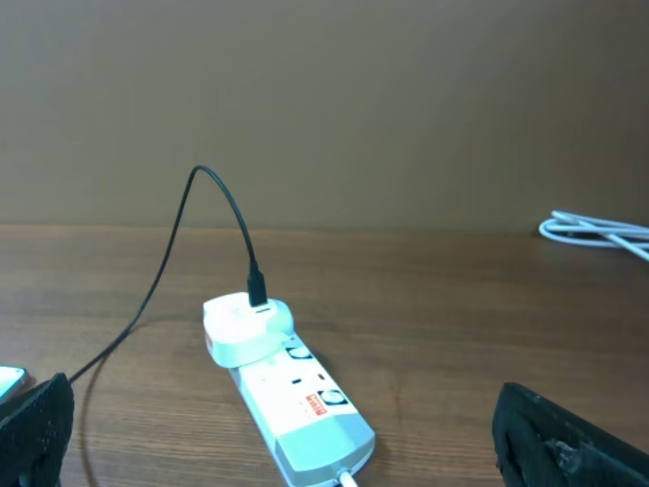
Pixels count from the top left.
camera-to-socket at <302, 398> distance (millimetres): 311
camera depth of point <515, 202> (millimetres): 636
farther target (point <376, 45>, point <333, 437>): point <376, 45>
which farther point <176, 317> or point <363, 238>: point <363, 238>
